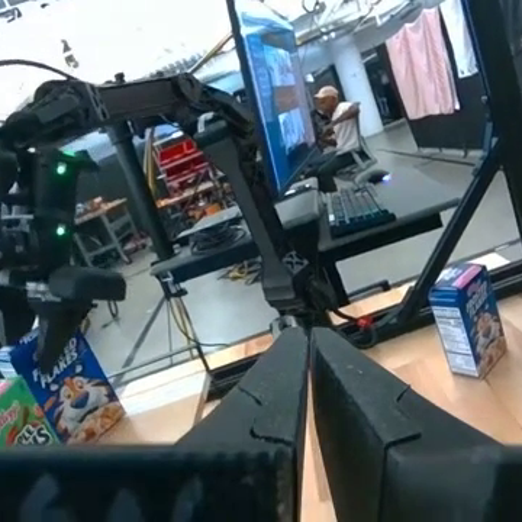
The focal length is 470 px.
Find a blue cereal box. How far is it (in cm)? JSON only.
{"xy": [461, 299], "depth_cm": 54.2}
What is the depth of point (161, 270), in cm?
122.3
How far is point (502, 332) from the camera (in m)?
0.593
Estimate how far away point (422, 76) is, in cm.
454.0
